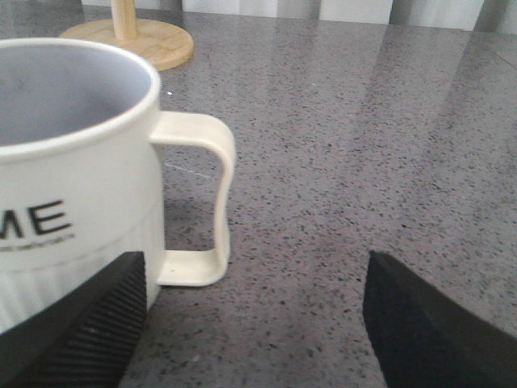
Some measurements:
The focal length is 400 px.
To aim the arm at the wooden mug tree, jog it 0.098 meters left and 0.062 meters up.
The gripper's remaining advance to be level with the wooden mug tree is 0.329 meters.
